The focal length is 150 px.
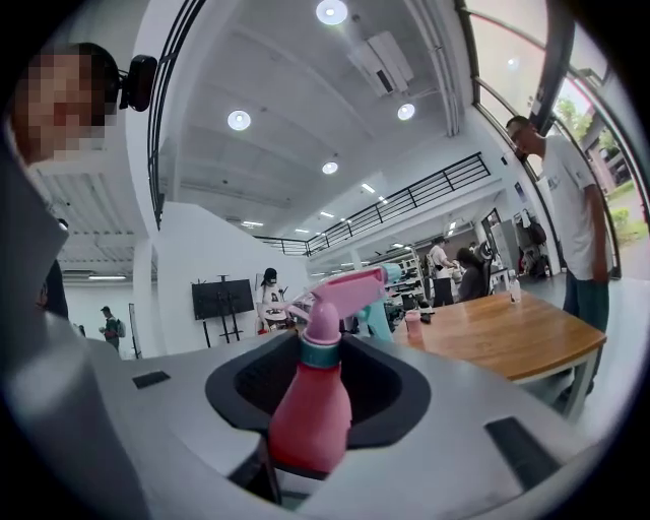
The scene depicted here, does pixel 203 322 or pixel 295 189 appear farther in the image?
pixel 295 189

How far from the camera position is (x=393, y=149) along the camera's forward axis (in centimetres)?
389.2

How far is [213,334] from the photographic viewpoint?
233.8 centimetres

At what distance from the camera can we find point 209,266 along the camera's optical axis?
2.66m

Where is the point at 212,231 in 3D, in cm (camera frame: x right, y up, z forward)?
(-238.9, 59.2, 291.1)

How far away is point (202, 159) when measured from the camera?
9.643 ft

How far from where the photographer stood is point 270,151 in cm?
341.1

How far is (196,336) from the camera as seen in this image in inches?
82.80

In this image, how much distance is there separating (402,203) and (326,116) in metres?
3.21

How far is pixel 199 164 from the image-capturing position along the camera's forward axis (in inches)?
117.88

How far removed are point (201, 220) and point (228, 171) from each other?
175.3cm

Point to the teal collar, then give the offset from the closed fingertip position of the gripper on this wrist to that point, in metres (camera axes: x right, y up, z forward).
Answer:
[318, 351], offset (0.004, -0.014, -0.007)

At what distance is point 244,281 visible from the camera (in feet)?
9.96

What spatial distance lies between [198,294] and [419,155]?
6.58 meters

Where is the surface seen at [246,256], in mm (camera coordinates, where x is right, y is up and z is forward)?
(-1756, 40, 3331)

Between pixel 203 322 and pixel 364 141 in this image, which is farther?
pixel 364 141

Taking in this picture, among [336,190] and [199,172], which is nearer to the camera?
[199,172]

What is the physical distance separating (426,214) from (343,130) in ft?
10.24
